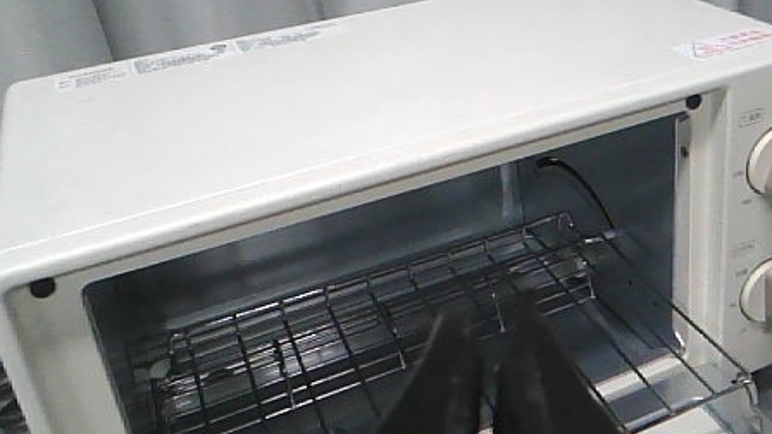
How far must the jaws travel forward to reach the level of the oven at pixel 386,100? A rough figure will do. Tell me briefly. It's 25 centimeters.
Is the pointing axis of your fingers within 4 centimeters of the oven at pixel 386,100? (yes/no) no
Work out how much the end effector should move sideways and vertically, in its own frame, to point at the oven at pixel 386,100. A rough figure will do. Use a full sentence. Move the gripper 4 centimeters to the left and 4 centimeters down.
